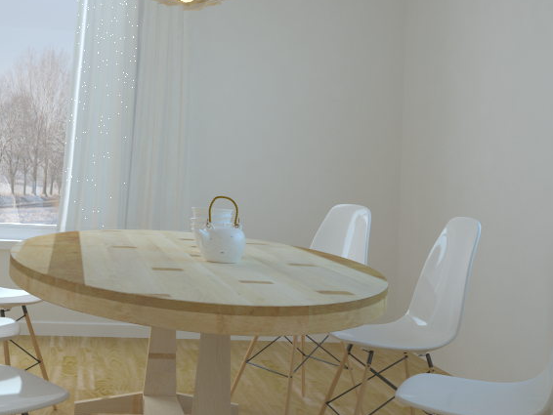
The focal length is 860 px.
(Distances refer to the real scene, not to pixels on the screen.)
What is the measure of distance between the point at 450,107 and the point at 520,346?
1.41 meters

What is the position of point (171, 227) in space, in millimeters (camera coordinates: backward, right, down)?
(-5231, -632, 116)

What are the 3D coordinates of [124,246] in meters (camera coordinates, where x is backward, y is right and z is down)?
(-3.16, -0.55, 0.14)

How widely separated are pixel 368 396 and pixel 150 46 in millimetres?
2378

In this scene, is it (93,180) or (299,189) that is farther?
(299,189)

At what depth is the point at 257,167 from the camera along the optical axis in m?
5.42

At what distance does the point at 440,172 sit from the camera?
5.06 m

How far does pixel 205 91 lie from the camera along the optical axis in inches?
209

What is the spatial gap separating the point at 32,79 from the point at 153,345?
227 centimetres

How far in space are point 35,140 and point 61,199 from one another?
41 centimetres

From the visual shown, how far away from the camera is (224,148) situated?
536 centimetres

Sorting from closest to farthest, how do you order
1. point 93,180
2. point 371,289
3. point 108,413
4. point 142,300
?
point 142,300, point 371,289, point 108,413, point 93,180

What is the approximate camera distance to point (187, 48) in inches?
205

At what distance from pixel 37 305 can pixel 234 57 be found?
192 cm

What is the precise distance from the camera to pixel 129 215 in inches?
203

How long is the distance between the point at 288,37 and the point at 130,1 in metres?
1.03

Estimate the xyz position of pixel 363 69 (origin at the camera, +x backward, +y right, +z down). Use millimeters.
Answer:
(-5550, 564, -885)

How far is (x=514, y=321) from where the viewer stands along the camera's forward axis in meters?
4.23

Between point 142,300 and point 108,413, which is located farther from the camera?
point 108,413

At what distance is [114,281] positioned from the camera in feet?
7.20

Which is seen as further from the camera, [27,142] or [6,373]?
[27,142]

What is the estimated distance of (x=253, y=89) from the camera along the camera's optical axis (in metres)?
5.39

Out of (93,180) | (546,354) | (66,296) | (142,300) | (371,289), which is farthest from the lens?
(93,180)
